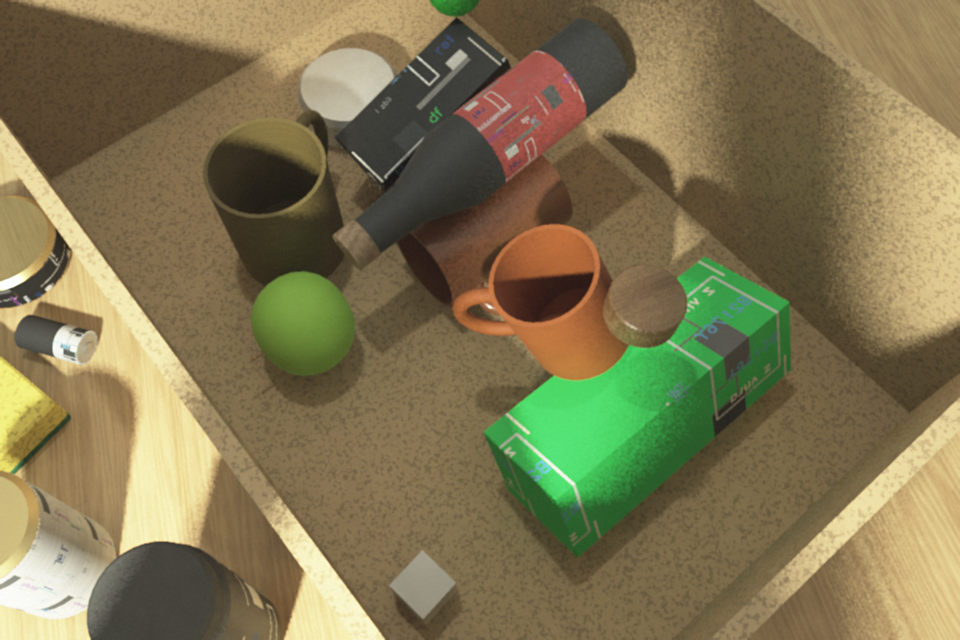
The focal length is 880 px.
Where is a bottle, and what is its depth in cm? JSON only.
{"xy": [493, 137], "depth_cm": 58.2}
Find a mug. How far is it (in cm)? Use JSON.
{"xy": [547, 292], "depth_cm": 59.0}
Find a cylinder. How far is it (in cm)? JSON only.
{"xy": [644, 306], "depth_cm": 49.4}
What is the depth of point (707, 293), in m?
0.593
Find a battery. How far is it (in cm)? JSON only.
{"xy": [56, 339], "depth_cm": 63.6}
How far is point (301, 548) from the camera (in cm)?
37.7
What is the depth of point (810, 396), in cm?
63.8
